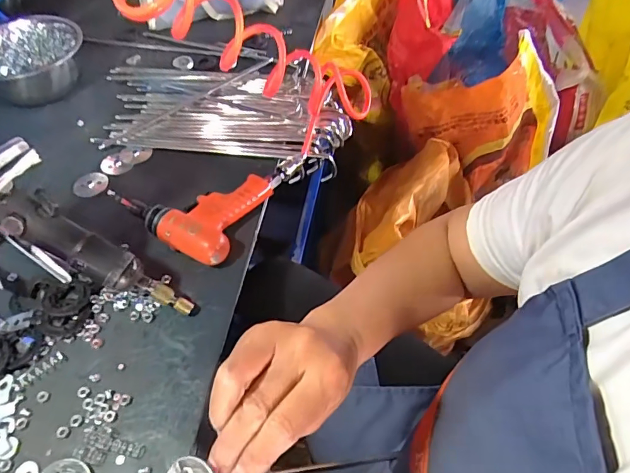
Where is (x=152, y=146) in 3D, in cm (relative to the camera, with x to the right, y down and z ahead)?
(-24.3, -13.5, 65.1)

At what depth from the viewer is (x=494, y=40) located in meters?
1.12

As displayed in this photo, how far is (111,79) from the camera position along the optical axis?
0.76m

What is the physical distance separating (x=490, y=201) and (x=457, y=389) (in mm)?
154

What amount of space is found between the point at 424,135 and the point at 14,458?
941 millimetres

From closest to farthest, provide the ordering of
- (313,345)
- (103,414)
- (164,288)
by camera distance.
(313,345) → (103,414) → (164,288)

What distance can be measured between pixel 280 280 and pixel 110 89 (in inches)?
17.74

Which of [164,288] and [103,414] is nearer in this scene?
[103,414]

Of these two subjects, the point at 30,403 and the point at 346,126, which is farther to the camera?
the point at 346,126

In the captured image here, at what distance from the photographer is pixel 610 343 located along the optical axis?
8.43 inches

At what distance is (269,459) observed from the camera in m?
0.24

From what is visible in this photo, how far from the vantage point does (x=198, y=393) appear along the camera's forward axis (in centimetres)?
42.0

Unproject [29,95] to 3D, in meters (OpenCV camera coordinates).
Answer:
(-0.473, -0.233, 0.724)

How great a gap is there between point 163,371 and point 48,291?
0.17m

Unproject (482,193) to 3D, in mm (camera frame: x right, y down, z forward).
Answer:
(403, -103, 1038)

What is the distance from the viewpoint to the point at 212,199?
0.54 metres

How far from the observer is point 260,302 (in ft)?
2.02

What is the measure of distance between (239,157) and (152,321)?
278 mm

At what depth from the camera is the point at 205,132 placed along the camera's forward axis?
672 mm

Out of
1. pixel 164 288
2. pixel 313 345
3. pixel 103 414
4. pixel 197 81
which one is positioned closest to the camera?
pixel 313 345

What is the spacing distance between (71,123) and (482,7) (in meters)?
0.97

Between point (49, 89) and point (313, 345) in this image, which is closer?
point (313, 345)

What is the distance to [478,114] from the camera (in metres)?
0.89
